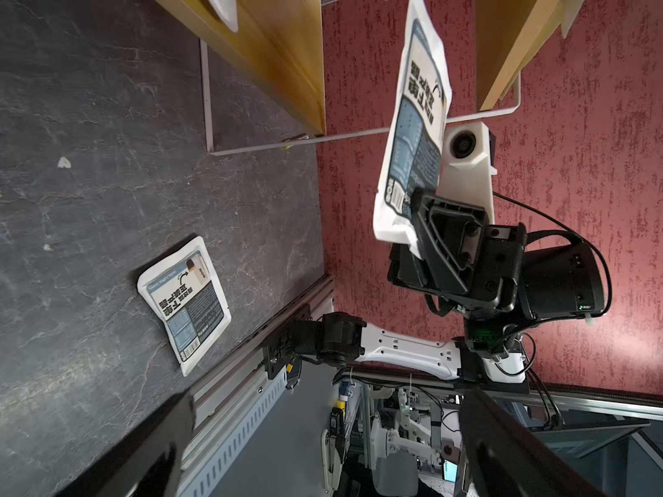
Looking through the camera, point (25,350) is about 193 mm away.
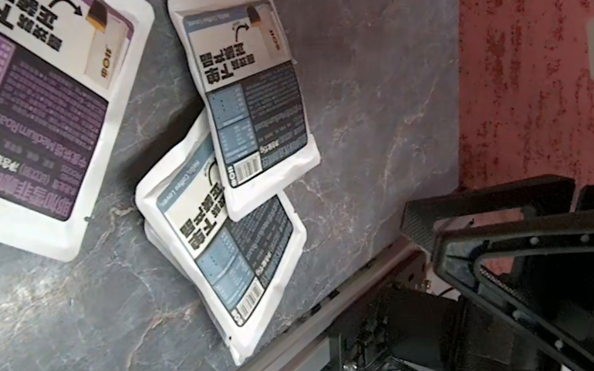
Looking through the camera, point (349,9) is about 439 mm away.
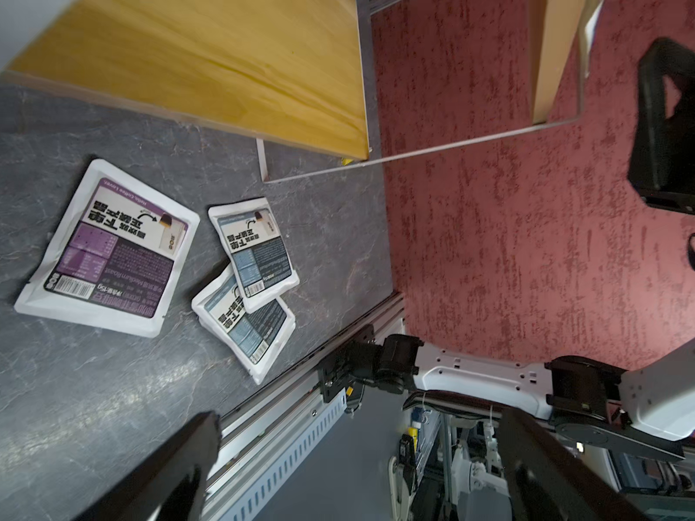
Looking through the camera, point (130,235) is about 266 mm away.
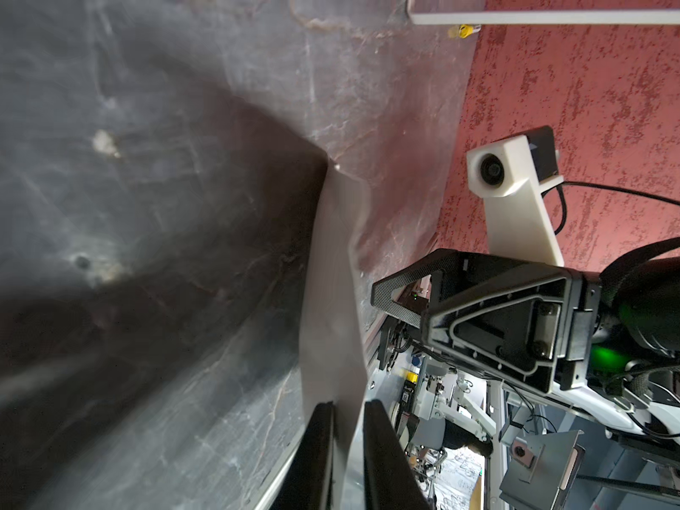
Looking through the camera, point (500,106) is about 570 mm away.
